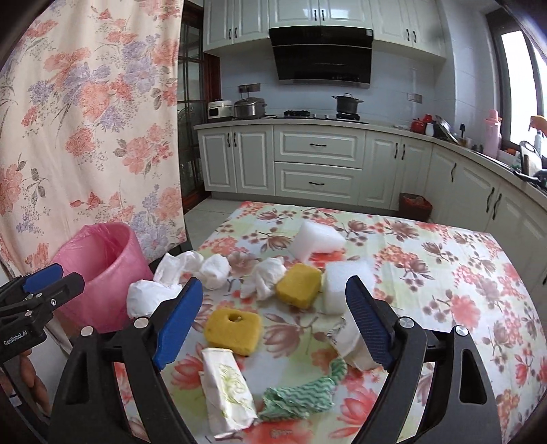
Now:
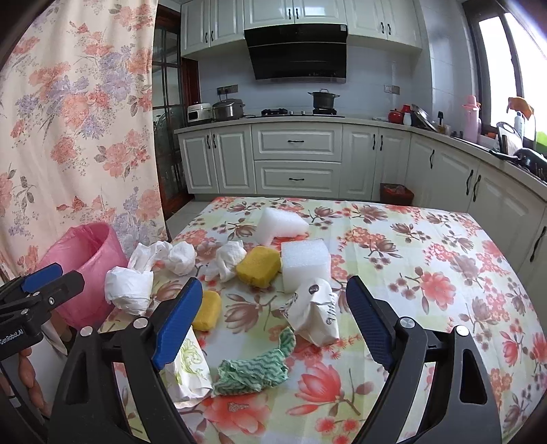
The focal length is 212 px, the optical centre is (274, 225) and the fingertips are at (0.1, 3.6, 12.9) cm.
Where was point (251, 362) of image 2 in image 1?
[300, 391]
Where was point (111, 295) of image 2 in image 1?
[135, 311]
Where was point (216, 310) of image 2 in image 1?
[258, 334]
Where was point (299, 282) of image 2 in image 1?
[345, 307]
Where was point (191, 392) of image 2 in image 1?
[237, 424]
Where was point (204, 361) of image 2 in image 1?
[247, 390]
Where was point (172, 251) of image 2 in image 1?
[204, 265]
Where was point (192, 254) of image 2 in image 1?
[226, 268]
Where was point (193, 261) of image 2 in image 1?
[226, 275]
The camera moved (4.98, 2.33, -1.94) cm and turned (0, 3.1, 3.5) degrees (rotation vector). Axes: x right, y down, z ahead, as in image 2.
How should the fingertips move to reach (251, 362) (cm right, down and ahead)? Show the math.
Match in image 1: (300, 391)
Lens distortion: too large to triangulate
Estimated depth ~ 17.9 cm
Right of the camera ~ -2.3 cm
Down from the camera ~ 13.7 cm
Offset = (right, down, depth) - fingertips = (-2.3, 13.7, 17.9) - (0.1, 3.6, 12.9) = (-2.4, 10.1, 5.0) cm
Between the fingers? no
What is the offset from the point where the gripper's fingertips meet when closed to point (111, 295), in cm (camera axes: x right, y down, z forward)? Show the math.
Match in image 1: (135, 311)
Lens distortion: too large to triangulate
Estimated depth ~ 22.5 cm
Right of the camera ~ -23.6 cm
Down from the camera ~ 10.1 cm
Offset = (right, down, depth) - fingertips = (-23.6, 10.1, 22.5) - (0.1, 3.6, 12.9) = (-23.7, 6.5, 9.6) cm
Between the fingers? no
